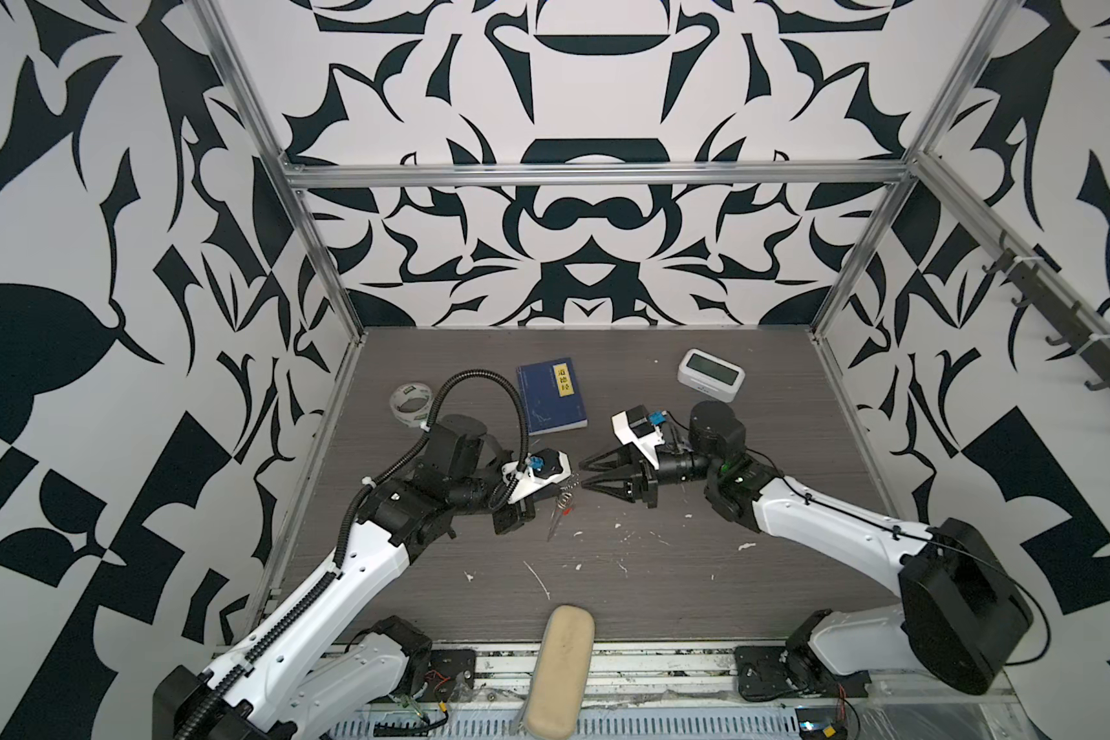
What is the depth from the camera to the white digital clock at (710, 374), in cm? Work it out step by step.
Real span ~ 14.6 cm
Opposite edges: (678, 363), (742, 386)
Apparent span = sqrt((742 - 678)**2 + (386 - 363)**2) = 68 px
Focal length ~ 490 px
Distance = focal length * real span / apparent span = 490 * 14.6 / 68 = 105.2 cm
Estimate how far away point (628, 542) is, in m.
0.90
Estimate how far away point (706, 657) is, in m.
0.78
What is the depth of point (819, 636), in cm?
63.8
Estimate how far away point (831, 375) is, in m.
1.20
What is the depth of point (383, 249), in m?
1.09
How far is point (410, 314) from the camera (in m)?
1.24
